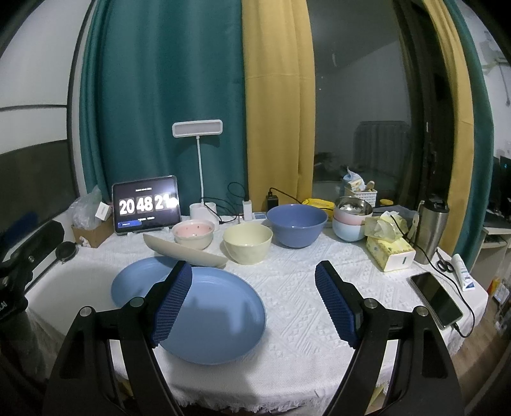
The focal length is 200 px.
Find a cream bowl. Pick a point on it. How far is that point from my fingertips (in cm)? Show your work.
Where the fingertips would meet: at (254, 263), depth ≈ 12.9 cm
Cream bowl: at (252, 246), depth ≈ 41.6 cm
Forward = object depth − fingertip depth = 41.6 − 12.9 = 28.7 cm
Right of the fingertips ≈ -0.2 cm
Down from the fingertips ≈ 4.2 cm
Total distance = √(forward² + right² + down²) = √(28.7² + (-0.2)² + 4.2²) = 29.0 cm
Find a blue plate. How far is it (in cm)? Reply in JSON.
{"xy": [220, 321], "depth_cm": 29.0}
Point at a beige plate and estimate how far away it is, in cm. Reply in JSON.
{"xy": [197, 257], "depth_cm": 33.6}
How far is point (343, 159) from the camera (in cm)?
90.9
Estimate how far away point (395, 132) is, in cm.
93.0
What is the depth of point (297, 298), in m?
0.345
